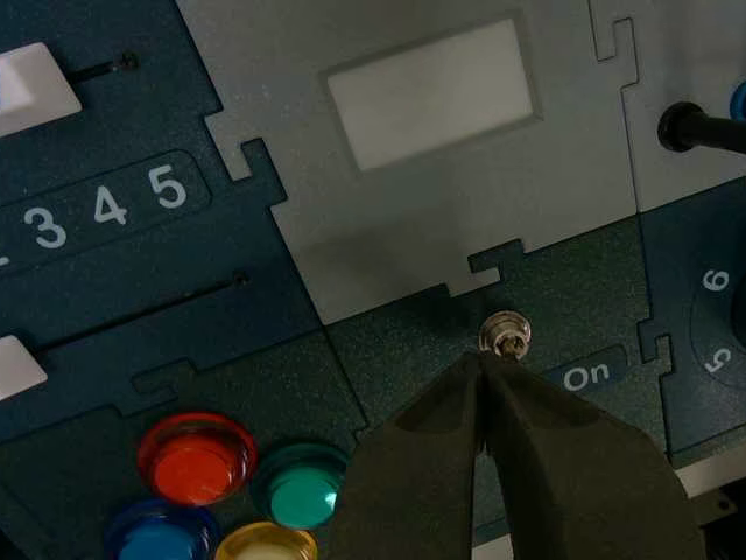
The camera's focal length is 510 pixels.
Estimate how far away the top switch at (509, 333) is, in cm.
16.3
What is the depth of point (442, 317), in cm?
15.3
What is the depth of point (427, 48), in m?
0.12
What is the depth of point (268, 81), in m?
0.12
